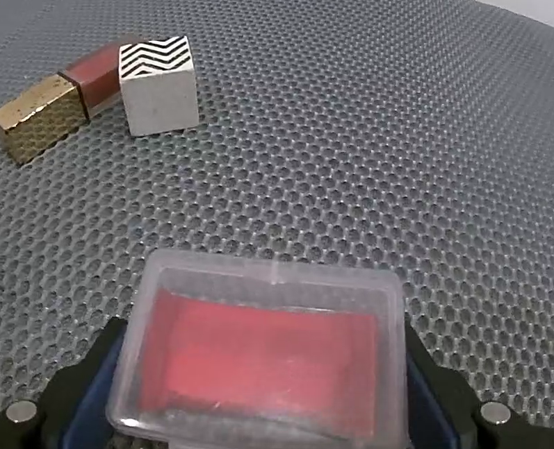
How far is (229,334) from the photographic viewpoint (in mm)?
107

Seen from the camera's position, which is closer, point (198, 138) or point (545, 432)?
point (545, 432)

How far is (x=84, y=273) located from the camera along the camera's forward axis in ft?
0.527

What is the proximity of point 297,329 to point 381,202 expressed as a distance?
0.098 metres

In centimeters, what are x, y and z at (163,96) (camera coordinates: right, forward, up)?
(-5.5, 19.8, 6.2)

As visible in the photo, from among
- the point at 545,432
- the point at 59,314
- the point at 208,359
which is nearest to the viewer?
the point at 545,432

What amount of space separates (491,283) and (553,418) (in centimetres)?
6.5

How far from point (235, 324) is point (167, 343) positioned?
0.060 ft

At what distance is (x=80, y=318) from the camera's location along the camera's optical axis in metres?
0.149

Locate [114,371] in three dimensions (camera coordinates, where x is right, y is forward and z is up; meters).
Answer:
(-0.040, 0.097, -0.037)

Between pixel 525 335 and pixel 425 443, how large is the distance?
94mm

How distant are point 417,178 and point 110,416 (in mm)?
167

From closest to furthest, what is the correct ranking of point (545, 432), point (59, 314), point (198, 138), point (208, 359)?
point (545, 432)
point (208, 359)
point (59, 314)
point (198, 138)

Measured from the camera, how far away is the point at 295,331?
109mm

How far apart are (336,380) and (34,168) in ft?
0.591

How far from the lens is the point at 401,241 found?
17.6 cm

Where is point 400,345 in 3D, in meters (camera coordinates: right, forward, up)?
(0.032, 0.106, -0.032)

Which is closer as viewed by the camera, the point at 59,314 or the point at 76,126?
the point at 59,314

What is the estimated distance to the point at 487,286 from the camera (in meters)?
0.164

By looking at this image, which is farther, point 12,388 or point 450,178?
point 450,178

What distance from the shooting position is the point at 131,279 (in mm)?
161

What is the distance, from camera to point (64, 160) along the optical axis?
0.647ft

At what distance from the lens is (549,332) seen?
0.500ft
